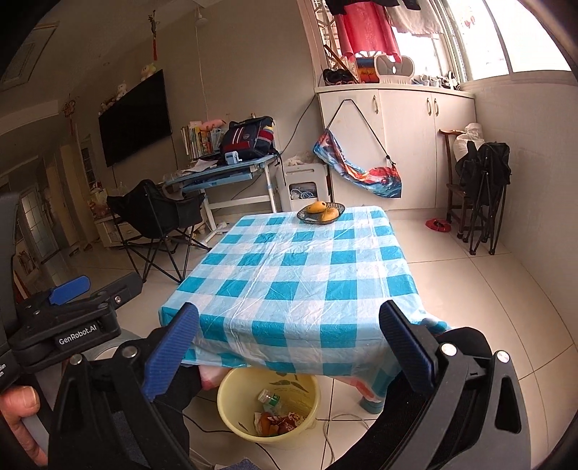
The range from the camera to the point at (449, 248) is 1.095 m.
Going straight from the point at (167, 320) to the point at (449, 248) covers 1.419 m.
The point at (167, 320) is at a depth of 0.392 m.
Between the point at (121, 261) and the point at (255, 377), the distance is 2.079 m.
